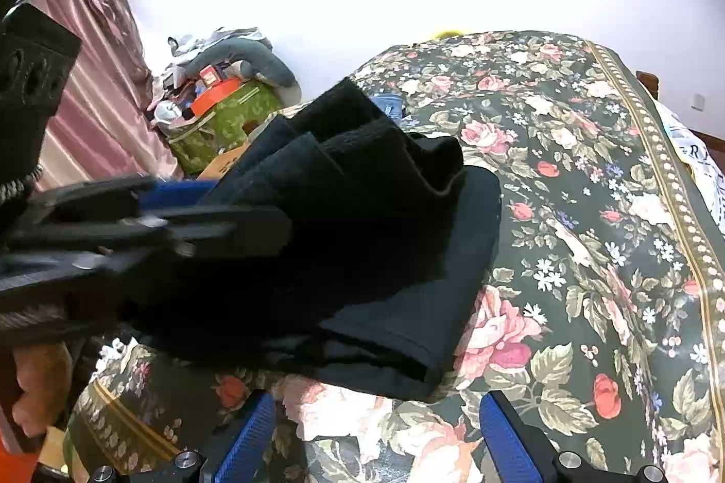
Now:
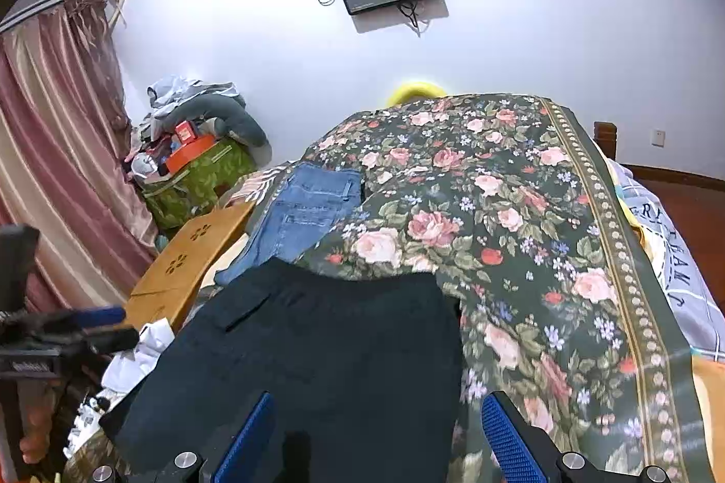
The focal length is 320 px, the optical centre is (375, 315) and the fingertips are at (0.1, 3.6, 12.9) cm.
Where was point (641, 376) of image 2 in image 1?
[705, 300]
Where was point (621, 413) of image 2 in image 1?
[686, 337]
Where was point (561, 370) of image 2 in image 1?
[625, 286]
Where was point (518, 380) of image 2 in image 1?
[593, 279]
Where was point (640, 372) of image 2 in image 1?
[704, 295]
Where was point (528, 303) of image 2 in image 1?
[587, 217]
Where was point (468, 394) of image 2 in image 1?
[547, 282]
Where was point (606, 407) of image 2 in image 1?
[672, 327]
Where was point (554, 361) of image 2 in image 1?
[618, 276]
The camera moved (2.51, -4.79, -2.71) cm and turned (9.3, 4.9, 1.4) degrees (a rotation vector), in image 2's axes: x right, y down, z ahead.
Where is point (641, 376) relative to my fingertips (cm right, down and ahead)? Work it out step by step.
Match in image 1: (705, 300)
Lens distortion: too large to triangulate
Depth by eye ≈ 21.0 cm
Right of the camera ≈ 24.2 cm
Down from the camera ≈ 5.5 cm
Offset = (right, down, depth) - fingertips = (24.2, 5.5, 21.0) - (0.1, 3.6, 12.9) = (24.1, 1.9, 8.1) cm
Between the fingers? no
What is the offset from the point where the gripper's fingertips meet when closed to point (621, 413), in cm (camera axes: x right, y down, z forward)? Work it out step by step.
Match in image 1: (686, 337)
Lens distortion: too large to triangulate
Depth by eye ≈ 21.2 cm
Right of the camera ≈ 22.0 cm
Down from the camera ≈ 8.8 cm
Offset = (right, down, depth) - fingertips = (22.0, 8.8, 21.2) - (0.1, 3.6, 12.9) = (21.9, 5.2, 8.3) cm
Between the fingers? no
